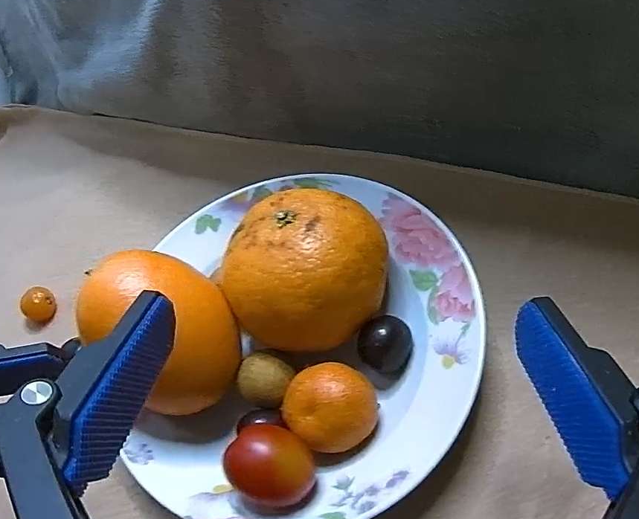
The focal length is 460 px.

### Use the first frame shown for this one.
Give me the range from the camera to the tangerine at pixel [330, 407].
16.3 centimeters

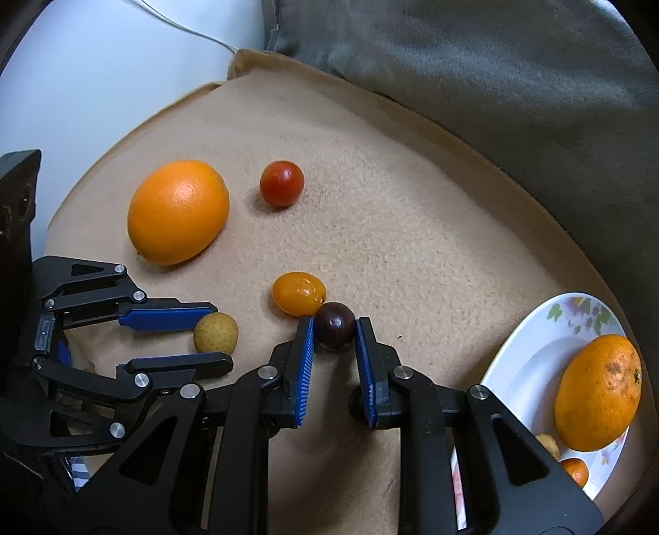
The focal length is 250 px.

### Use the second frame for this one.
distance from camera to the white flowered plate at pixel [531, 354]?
10.0 centimeters

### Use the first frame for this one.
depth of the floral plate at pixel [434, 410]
16.1 centimeters

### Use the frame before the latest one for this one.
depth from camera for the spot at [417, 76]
19.4 centimeters

